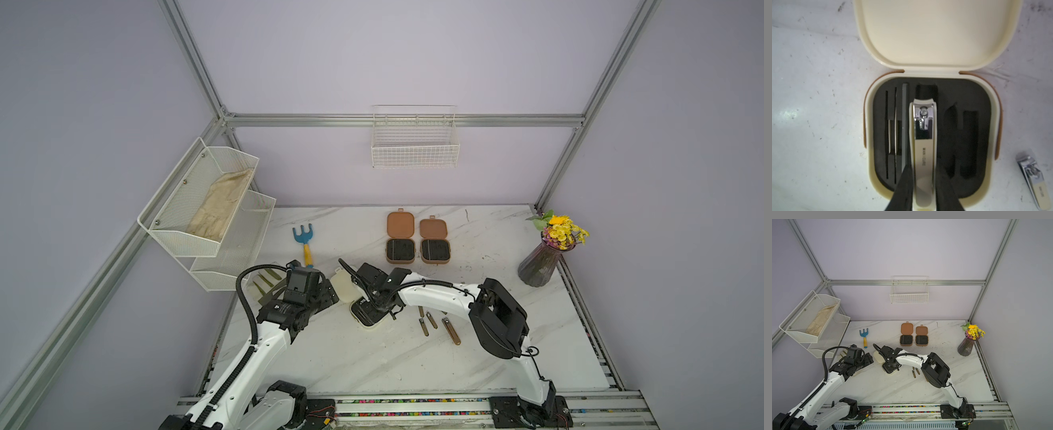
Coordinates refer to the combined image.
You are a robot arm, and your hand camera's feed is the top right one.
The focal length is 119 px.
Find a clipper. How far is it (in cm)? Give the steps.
Location: (923, 146)
Edges: (910, 154), (936, 154)
Apparent size = 936 - 910 = 26 px
Actual size ~ 1.8 cm
Depth = focal length * actual size / apparent size = 119 * 1.8 / 26 = 8.2 cm
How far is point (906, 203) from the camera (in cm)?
6.8
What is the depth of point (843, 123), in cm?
12.0
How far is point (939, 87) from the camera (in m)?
0.096
